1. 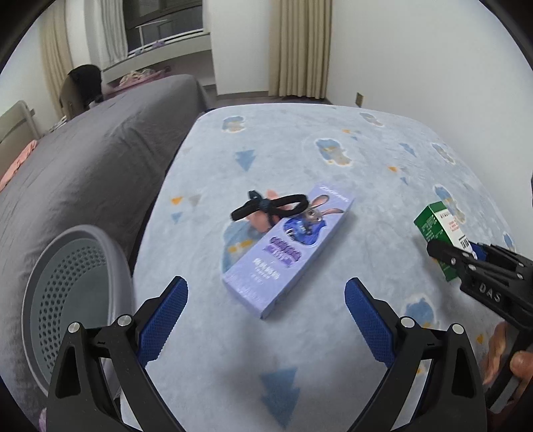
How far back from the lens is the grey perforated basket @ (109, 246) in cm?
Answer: 18.3 centimetres
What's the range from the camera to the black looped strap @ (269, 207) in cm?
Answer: 19.1 centimetres
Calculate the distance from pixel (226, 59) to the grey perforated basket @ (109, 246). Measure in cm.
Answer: 199.0 centimetres
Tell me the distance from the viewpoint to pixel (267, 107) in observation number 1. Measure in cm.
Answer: 44.6 centimetres
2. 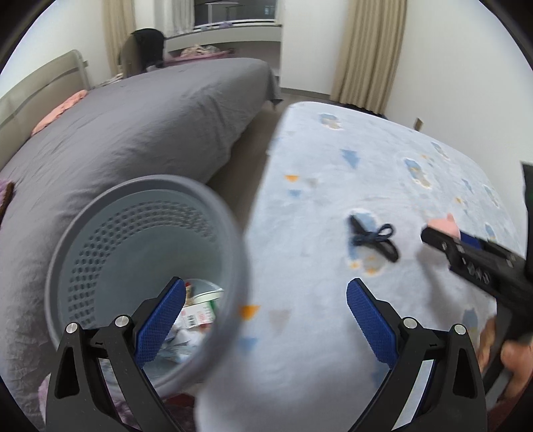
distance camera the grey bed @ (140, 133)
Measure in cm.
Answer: 33.9 centimetres
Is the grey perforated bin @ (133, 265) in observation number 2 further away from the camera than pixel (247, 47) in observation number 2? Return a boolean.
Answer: false
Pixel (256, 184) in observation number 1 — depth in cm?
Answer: 26.5 centimetres
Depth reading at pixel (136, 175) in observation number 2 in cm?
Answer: 33.5 centimetres
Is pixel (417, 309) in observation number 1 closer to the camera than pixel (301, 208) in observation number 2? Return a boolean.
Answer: true
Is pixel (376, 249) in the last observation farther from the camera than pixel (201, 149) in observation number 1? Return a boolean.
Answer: false
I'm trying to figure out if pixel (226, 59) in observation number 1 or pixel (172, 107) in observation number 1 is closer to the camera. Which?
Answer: pixel (172, 107) in observation number 1
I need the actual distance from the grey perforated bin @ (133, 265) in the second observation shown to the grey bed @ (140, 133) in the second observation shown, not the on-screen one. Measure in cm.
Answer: 27.1 centimetres
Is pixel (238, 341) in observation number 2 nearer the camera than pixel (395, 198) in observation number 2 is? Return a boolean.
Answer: true
